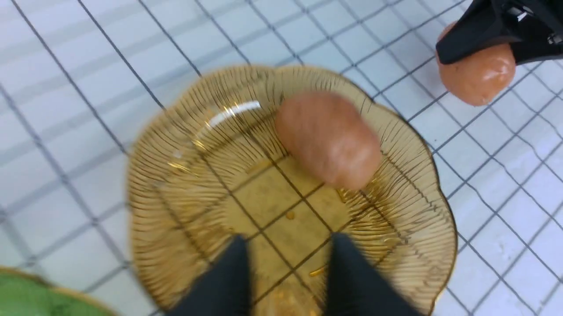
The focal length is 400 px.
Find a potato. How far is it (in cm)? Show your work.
Pixel: (327, 137)
Edge pixels: (292, 96), (368, 181)
Apparent span = √((368 - 292)² + (181 - 96)²) = 114 px
Real span ≈ 9.3 cm
Distance from the camera = focal length × real span / apparent span = 400 × 9.3 / 114 = 32.6 cm
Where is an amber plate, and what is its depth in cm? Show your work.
Pixel: (220, 184)
Edge pixels: (128, 188), (442, 193)
Apparent span = √((442 - 128)² + (193 - 188)²) = 314 px
Real span ≈ 24.7 cm
Distance from the camera = focal length × real span / apparent span = 400 × 24.7 / 314 = 31.5 cm
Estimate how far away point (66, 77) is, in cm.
34.0
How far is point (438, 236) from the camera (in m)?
0.322
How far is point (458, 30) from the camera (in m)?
0.347
